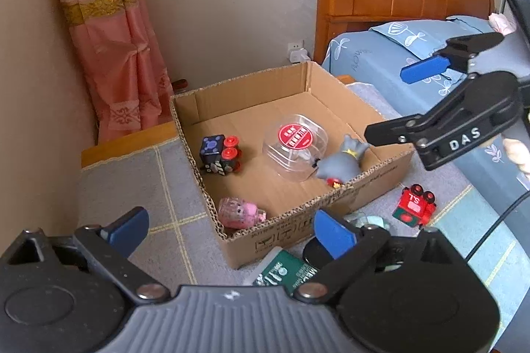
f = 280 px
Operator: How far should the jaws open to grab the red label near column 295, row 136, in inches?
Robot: about 1.7 in
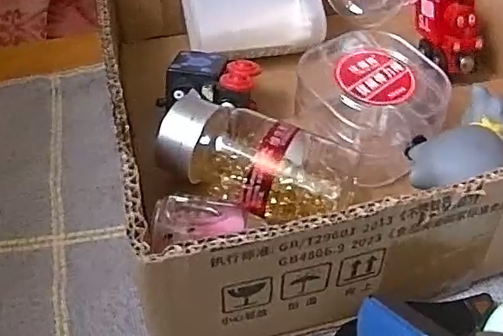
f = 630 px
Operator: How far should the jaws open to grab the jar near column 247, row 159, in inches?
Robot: about 1.7 in
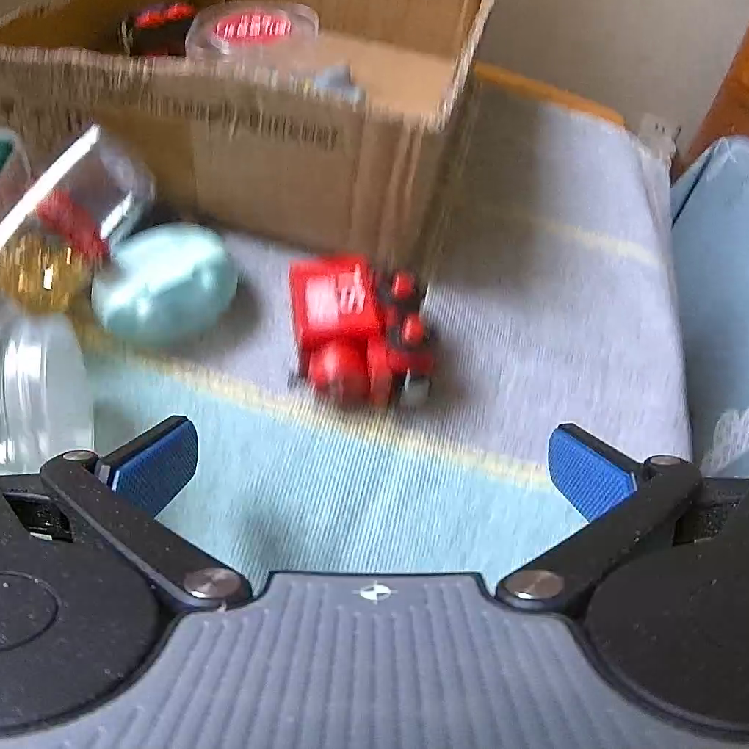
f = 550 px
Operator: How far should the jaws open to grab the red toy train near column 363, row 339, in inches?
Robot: about 1.7 in
